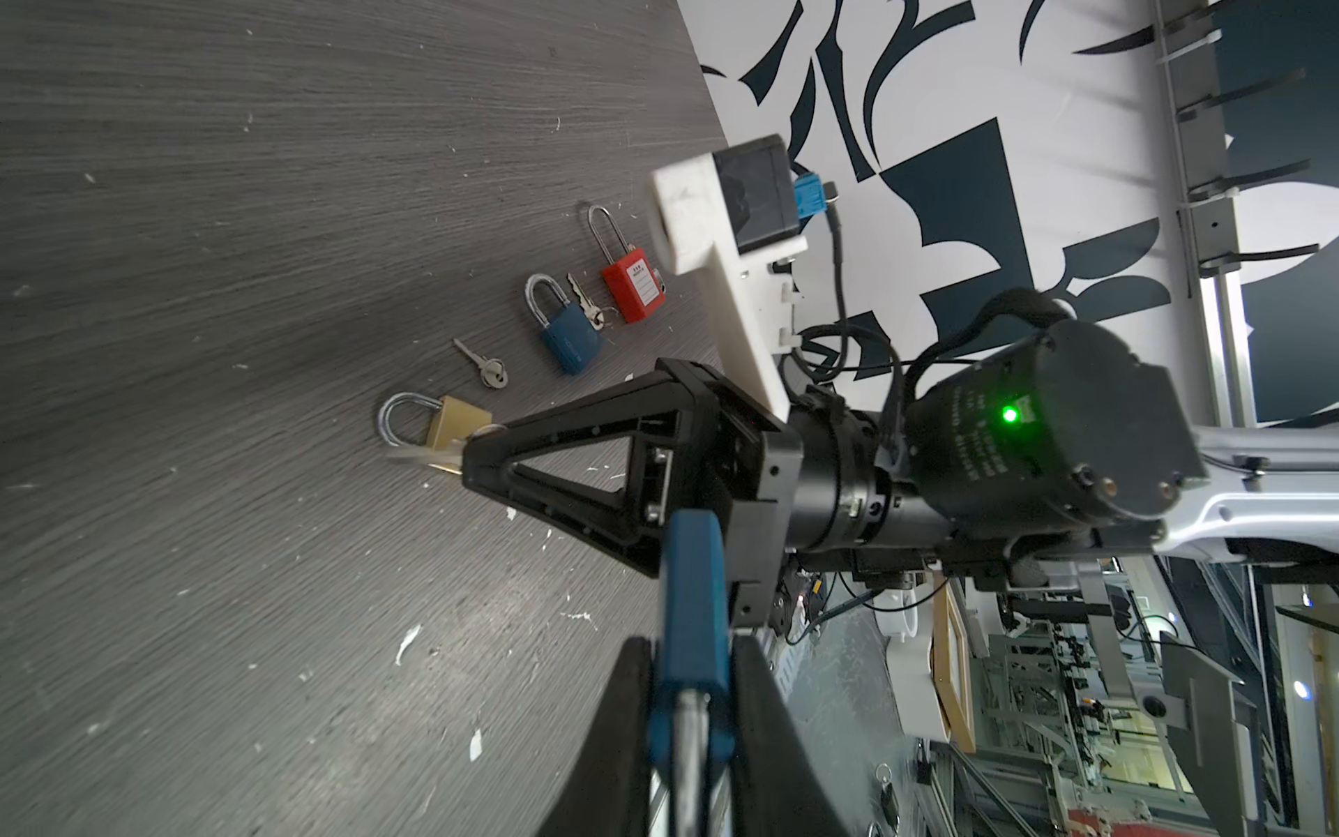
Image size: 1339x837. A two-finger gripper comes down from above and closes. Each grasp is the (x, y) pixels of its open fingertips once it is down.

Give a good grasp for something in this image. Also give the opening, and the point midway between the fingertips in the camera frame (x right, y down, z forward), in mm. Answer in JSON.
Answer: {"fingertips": [[537, 366], [589, 314]], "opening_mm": 66, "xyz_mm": [-82, -40, 319]}

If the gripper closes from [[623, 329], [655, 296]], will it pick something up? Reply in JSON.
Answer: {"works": true}

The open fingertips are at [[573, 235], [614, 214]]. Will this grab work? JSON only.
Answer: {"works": false, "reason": "slips"}

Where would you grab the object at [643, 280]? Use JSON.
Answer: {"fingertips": [[624, 237], [653, 335]]}

